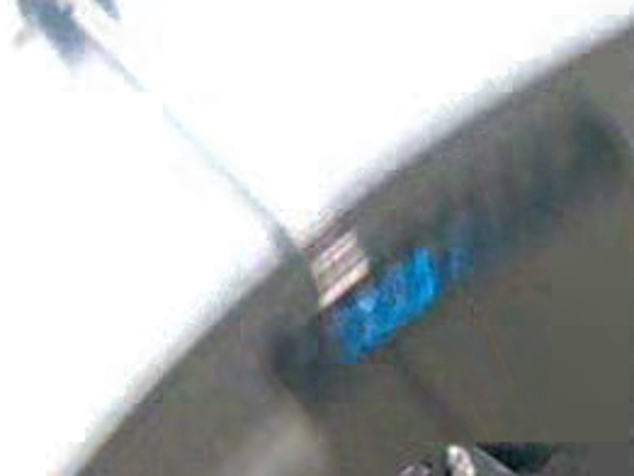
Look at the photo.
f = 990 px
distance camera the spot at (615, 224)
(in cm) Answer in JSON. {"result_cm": 39.1}
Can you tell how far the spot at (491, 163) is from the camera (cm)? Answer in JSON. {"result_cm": 40.0}
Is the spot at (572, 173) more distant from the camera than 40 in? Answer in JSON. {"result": false}
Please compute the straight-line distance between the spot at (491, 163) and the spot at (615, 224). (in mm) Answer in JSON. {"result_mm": 54}
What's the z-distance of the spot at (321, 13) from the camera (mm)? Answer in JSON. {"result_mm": 583}
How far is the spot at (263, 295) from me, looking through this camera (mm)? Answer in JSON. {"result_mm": 402}
